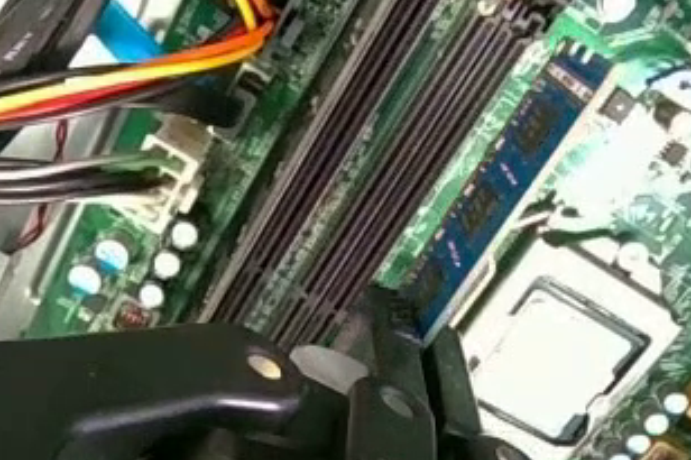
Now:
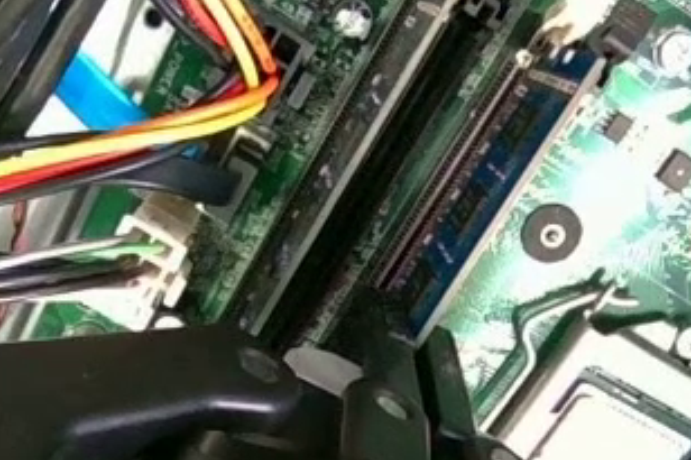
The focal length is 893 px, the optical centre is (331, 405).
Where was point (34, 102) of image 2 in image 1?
[76, 39]
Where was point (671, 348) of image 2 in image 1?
[614, 261]
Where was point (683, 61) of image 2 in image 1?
[623, 10]
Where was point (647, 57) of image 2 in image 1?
[592, 6]
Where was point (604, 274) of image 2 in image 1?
[555, 196]
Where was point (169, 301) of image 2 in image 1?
[184, 208]
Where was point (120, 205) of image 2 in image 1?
[145, 125]
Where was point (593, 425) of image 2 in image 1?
[545, 326]
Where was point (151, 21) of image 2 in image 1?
out of view
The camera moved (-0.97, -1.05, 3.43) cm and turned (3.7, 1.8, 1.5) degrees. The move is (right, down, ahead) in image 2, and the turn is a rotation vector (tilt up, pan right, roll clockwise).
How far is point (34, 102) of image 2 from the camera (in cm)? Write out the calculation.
Same point in image 1: (76, 39)
Lens distortion: small
Without the rotation = (76, 39) rotated by (-3.7, -1.8, -1.5) degrees = (43, 109)
Parallax in x = 43 − 34 = 9 px, too small to triangulate
Depth by eye ≈ 11.8 cm
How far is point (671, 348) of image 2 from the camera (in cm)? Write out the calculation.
Same point in image 1: (614, 261)
Lens distortion: small
Without the rotation = (614, 261) rotated by (-3.7, -1.8, -1.5) degrees = (578, 314)
Parallax in x = 578 − 671 = -93 px
Pixels from centre = 578 − 331 = 247 px
Depth = (focal length × move right − pixels from centre × move ahead) / parallax = (893 × (-0.97) − 247 × 3.43) / (-93) = (-866.21 − 847.21) / (-93) = -1713.42 / (-93) = 18.4 cm
